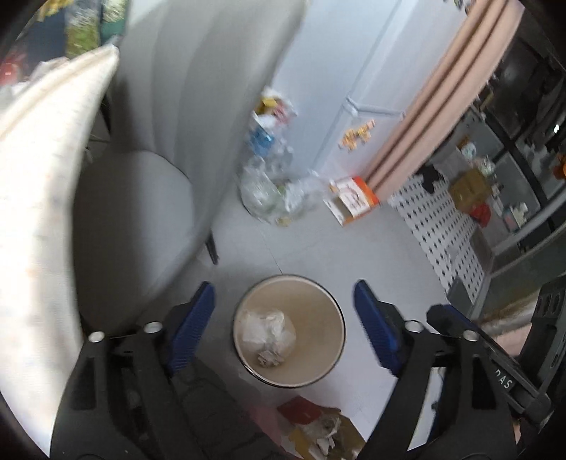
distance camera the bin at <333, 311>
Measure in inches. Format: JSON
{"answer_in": 18.3}
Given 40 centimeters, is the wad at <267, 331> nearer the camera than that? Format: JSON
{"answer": false}
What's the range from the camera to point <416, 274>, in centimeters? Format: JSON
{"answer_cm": 113.6}
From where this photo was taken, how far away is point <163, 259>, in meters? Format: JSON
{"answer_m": 0.382}
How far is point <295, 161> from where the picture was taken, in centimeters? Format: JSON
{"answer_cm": 106.2}
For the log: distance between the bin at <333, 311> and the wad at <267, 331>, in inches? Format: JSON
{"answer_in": 9.4}
